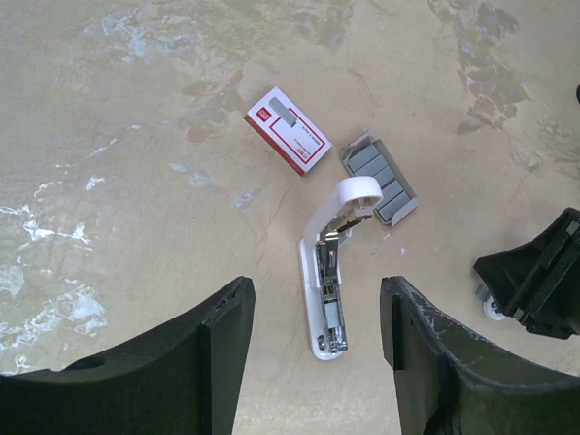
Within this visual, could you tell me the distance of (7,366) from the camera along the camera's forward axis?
299mm

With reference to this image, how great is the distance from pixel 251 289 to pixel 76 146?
0.24 m

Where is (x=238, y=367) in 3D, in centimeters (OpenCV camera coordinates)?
(-1.5, 4.4, 12.5)

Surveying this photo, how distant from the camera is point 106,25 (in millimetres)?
336

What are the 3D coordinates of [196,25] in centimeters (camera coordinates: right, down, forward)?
(-7.6, -15.8, 35.4)

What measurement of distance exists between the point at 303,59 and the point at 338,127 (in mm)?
68

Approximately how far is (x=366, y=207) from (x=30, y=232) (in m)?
0.23

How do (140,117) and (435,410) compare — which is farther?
(140,117)

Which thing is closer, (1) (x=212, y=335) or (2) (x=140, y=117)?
(1) (x=212, y=335)

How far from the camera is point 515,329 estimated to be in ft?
1.35

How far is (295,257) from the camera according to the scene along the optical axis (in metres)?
0.36

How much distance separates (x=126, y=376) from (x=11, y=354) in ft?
0.95

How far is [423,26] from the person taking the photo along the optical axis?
0.42m

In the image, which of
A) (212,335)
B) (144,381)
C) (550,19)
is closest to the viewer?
(144,381)

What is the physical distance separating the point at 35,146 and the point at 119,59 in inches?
3.46

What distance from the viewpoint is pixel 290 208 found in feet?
1.18

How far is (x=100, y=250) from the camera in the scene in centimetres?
31.9

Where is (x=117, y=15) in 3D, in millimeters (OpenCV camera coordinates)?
(-132, -156, 338)

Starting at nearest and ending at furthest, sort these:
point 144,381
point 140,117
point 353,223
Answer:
point 144,381 → point 353,223 → point 140,117

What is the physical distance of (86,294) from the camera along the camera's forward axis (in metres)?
0.31

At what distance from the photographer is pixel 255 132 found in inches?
14.11

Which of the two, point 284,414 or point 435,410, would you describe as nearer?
point 435,410

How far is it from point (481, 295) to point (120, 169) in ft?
1.14
